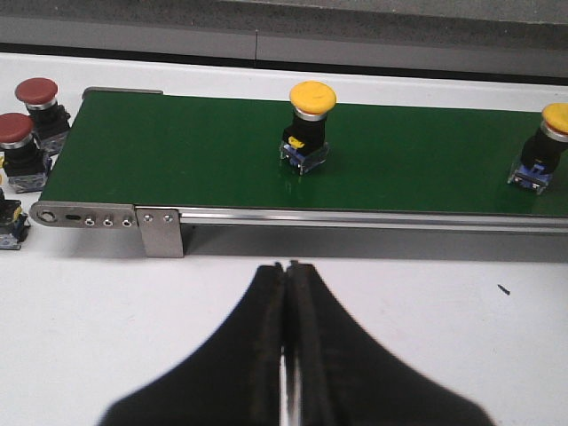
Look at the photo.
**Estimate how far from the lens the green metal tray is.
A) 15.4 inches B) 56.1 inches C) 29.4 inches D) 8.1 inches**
A)

